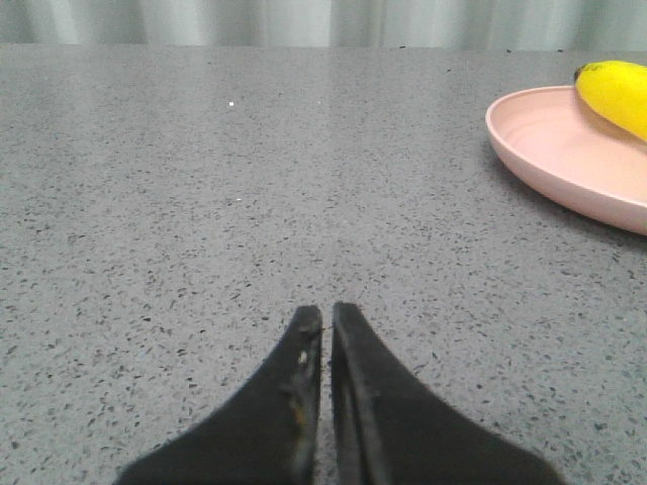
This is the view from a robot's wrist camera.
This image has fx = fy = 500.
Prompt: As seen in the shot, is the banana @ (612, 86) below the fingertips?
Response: No.

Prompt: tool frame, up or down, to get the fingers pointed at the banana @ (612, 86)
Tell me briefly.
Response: Shift up.

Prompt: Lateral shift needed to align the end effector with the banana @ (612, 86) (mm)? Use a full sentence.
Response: Laterally, the banana @ (612, 86) lies away from the gripper tips by 197 millimetres to the right.

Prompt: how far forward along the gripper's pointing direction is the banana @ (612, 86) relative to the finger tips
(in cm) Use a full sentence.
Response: Along where the gripper points, the separation between its tips and the banana @ (612, 86) is 24.9 centimetres.

